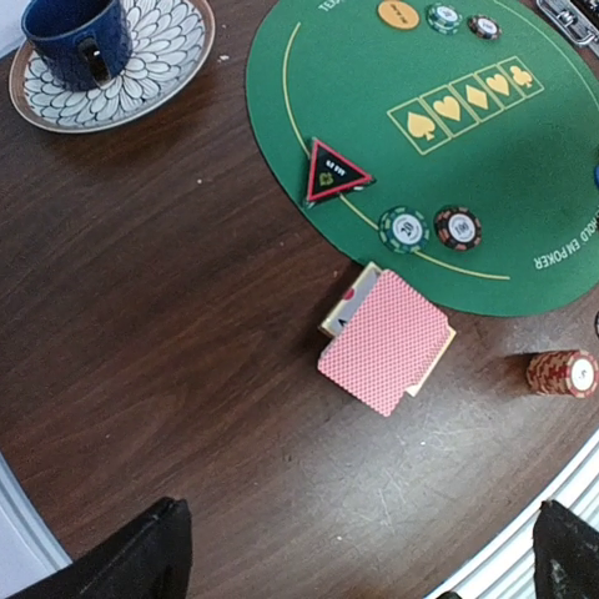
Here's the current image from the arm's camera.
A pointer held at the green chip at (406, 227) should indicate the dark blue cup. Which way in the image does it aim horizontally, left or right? Left
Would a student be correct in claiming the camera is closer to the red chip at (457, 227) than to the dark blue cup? No
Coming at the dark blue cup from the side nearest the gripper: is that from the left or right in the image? Right
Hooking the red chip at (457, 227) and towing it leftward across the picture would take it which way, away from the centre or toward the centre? Toward the centre
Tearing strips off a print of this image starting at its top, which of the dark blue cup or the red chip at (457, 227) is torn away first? The dark blue cup
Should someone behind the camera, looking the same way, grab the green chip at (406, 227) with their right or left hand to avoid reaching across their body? Right
